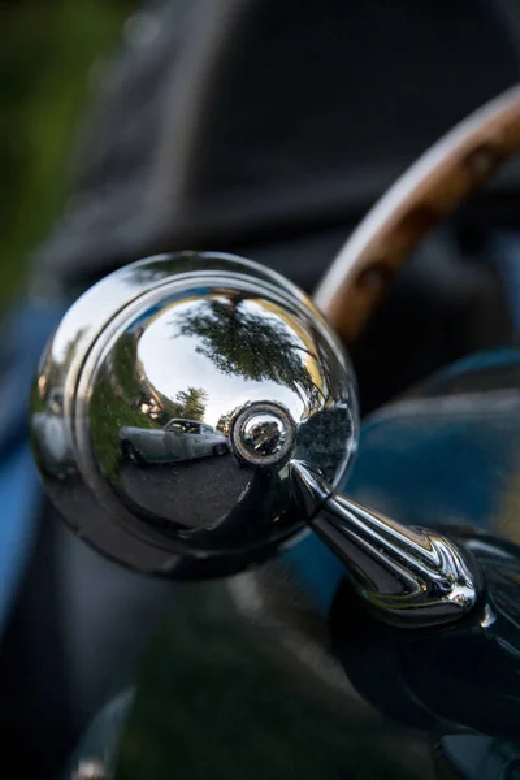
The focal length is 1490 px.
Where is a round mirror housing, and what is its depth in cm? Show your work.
Position in the image: (189, 414)
Edges: (85, 538), (295, 289)
Apparent size = √((295 − 85)² + (538 − 289)²) = 326 px
True size ≈ 11.3 cm
Depth = focal length × true size ÷ apparent size = 1490 × 11.3 ÷ 326 = 51.6 cm
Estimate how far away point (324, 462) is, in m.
0.51
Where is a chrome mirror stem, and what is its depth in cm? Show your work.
Position in the image: (390, 558)
Edges: (291, 479), (467, 612)
Apparent size = √((467 − 291)² + (612 − 479)²) = 221 px
True size ≈ 7.6 cm
Depth = focal length × true size ÷ apparent size = 1490 × 7.6 ÷ 221 = 51.2 cm
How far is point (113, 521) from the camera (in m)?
0.54
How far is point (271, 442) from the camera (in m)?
0.49
